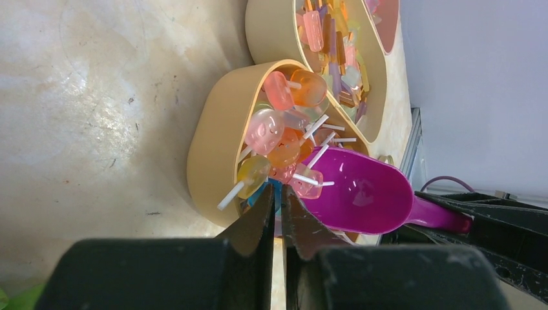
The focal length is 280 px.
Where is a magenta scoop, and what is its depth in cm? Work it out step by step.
Location: (369, 203)
Edge pixels: (379, 233), (400, 172)
Apparent span = sqrt((400 - 379)^2 + (233 - 172)^2) = 65 px
Physical span ≈ 5.2 cm
Distance = focal length * physical span / apparent span = 280 * 5.2 / 65 = 22.4 cm
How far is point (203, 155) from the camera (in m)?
0.138
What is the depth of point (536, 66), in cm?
51.0
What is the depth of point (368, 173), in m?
0.228
